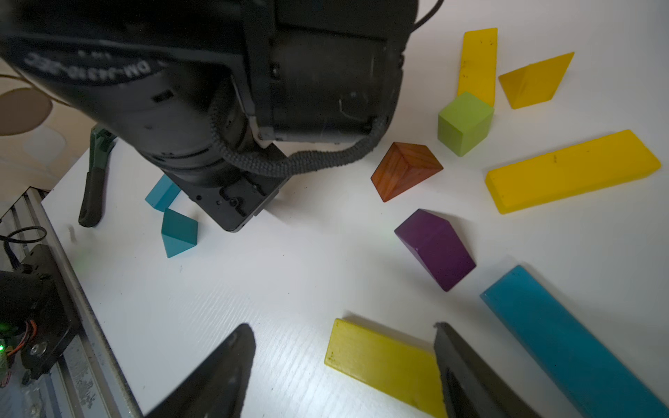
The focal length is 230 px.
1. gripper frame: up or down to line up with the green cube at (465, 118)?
up
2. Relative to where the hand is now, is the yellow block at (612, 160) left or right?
right
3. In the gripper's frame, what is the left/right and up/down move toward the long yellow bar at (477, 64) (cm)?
12.9 cm to the right, then 10.0 cm up
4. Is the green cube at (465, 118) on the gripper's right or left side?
right
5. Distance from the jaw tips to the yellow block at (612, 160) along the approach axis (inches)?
3.6 in
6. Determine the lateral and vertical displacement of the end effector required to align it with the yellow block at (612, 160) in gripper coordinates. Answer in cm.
17.9 cm to the right, then 4.3 cm up
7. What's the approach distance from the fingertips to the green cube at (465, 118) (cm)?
13.3 cm
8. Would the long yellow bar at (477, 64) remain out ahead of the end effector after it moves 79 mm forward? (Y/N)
Y
